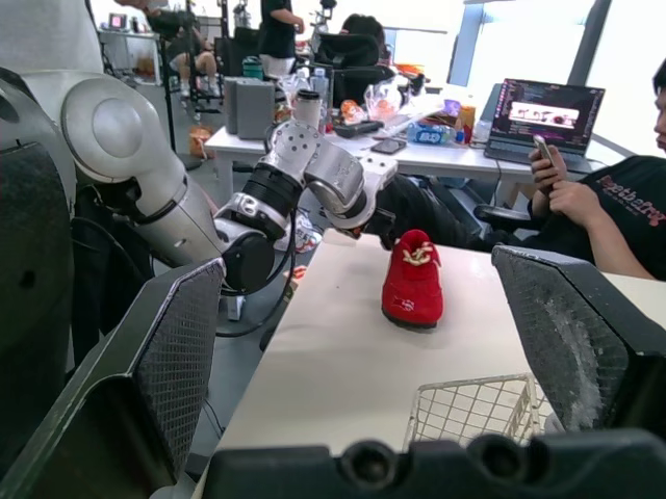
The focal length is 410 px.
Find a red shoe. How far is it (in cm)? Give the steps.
Pixel: (412, 298)
Edges: (413, 230), (413, 326)
Span in pixels = 326 − 230 = 96 px
Real span ≈ 12.2 cm
Distance = focal length × real span ÷ span in pixels = 410 × 12.2 ÷ 96 = 52.1 cm
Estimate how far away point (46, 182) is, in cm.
21.4
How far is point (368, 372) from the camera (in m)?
0.431
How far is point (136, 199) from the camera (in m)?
0.315
